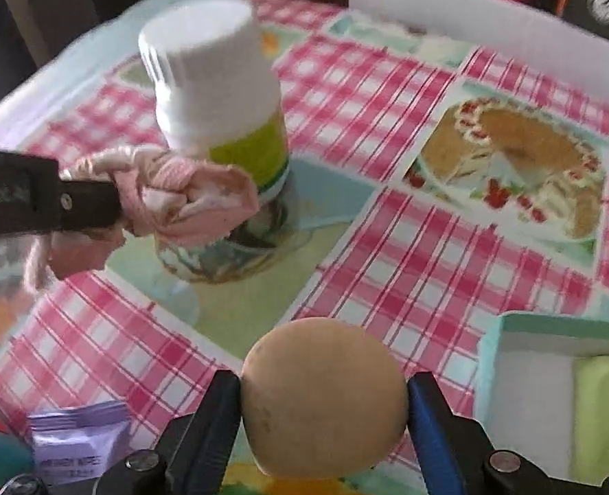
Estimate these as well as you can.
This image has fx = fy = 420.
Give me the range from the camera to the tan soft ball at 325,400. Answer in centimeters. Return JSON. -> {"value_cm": 11}
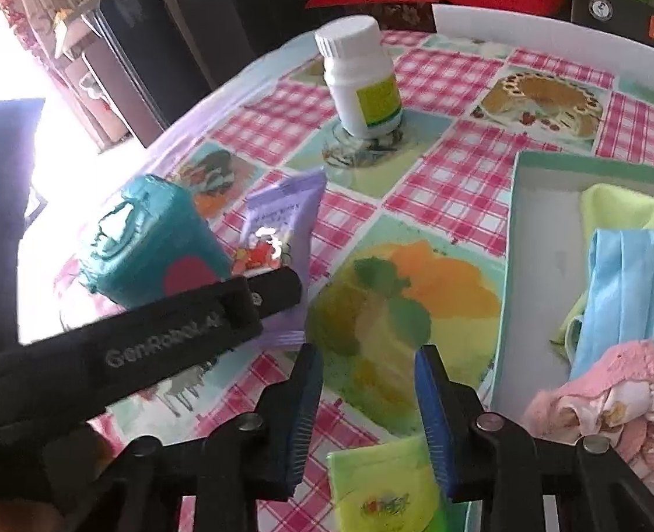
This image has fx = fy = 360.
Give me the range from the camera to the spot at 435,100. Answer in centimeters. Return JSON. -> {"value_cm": 31}
